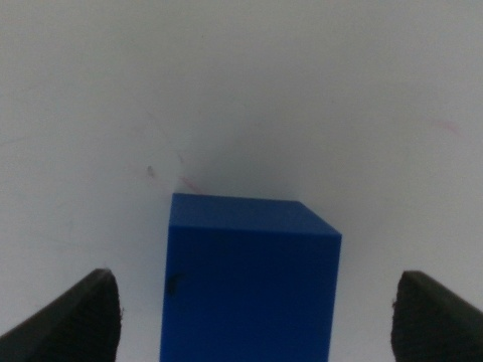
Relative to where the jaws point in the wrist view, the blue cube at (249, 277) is 3 mm up.
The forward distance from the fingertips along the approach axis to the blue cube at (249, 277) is 9 mm.
